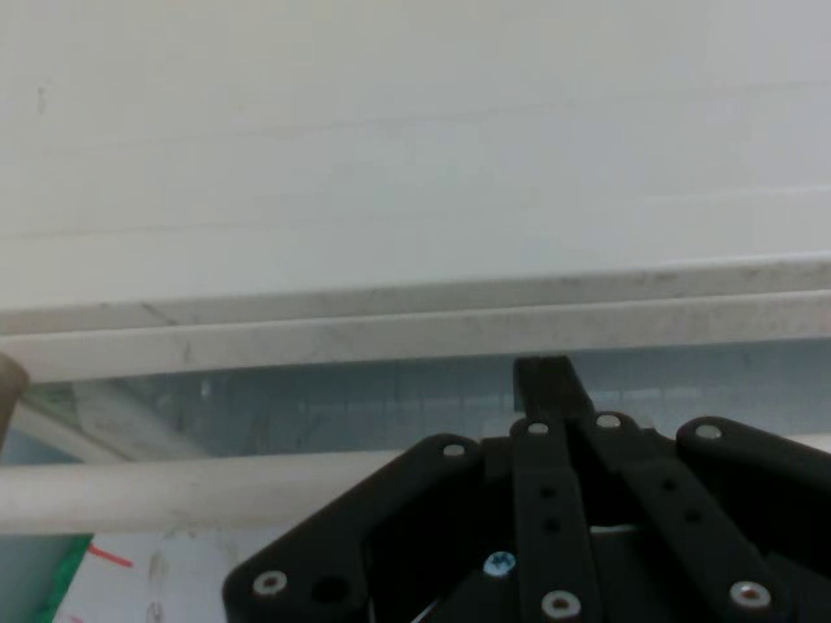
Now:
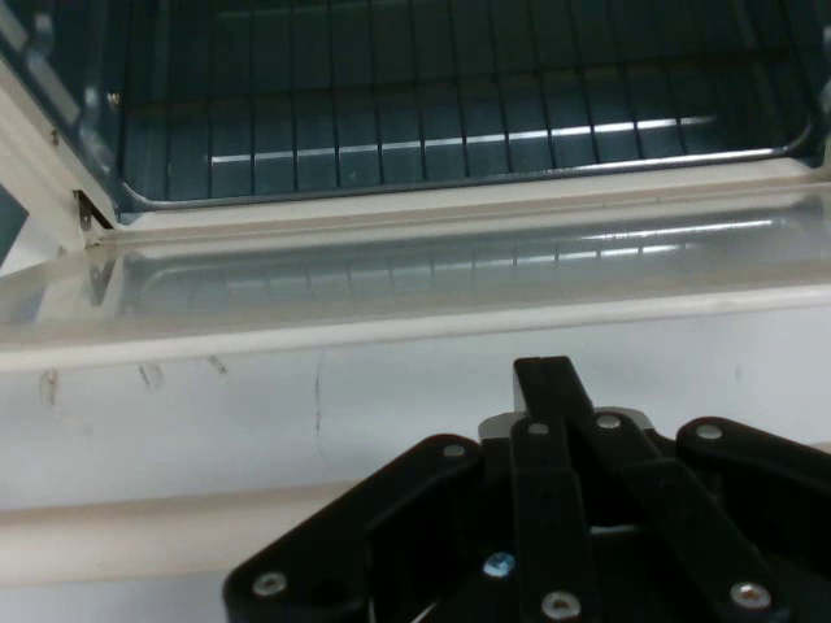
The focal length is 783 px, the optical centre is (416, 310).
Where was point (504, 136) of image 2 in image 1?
hidden
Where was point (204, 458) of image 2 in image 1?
out of view
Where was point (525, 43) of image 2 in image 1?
hidden
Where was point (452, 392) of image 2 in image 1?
out of view
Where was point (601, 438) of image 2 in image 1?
on the gripper
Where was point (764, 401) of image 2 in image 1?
out of view
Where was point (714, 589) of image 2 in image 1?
on the gripper
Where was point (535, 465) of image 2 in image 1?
on the gripper
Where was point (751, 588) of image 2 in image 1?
on the gripper
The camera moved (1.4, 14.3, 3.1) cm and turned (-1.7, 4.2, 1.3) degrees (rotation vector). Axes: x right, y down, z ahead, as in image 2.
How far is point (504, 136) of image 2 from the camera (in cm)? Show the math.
In image 1: hidden, so can't triangulate
Depth ≈ 46.6 cm
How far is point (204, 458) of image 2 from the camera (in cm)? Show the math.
In image 1: out of view, so can't triangulate
Depth ≈ 42.8 cm
